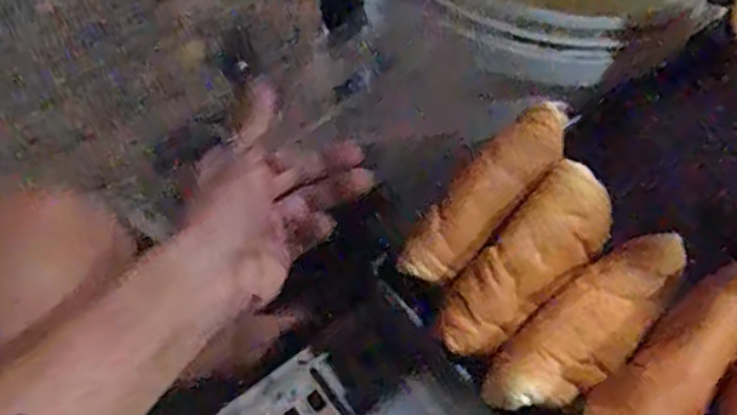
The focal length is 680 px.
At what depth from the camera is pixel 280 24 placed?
0.50m

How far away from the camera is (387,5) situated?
1.774 ft

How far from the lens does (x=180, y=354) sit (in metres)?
0.33

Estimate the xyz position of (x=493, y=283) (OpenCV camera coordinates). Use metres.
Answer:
(0.080, 0.048, 0.435)

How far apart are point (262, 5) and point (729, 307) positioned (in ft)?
1.15

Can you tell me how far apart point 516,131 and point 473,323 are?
13.0cm

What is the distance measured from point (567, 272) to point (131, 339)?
0.911 ft

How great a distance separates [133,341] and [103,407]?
0.03m

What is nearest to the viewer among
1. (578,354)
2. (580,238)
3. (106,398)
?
(106,398)

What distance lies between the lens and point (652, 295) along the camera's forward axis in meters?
0.43

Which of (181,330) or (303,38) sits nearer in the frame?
(181,330)

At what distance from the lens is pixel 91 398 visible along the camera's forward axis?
297mm

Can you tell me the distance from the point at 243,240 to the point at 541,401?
19.6cm

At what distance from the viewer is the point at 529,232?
44.2cm

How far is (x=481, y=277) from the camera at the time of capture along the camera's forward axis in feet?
1.44

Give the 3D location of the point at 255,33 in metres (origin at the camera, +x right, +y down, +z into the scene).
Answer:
(-0.082, -0.125, 0.492)

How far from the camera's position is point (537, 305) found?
44.7 centimetres

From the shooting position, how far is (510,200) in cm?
46.5

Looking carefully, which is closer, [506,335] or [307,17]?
[506,335]

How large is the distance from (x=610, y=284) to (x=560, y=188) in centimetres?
6.8

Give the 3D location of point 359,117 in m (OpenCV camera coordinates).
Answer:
(-0.008, -0.075, 0.565)

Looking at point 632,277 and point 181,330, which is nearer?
point 181,330

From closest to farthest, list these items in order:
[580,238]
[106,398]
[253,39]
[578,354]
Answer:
[106,398] < [578,354] < [580,238] < [253,39]
